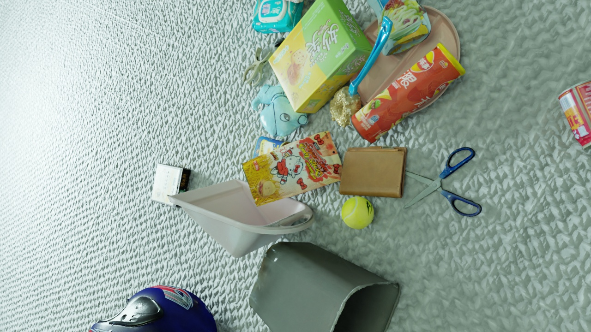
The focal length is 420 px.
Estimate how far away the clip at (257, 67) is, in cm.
108.0
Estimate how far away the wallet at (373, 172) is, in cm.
86.1
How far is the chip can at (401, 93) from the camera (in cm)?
79.4
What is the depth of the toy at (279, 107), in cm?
100.9
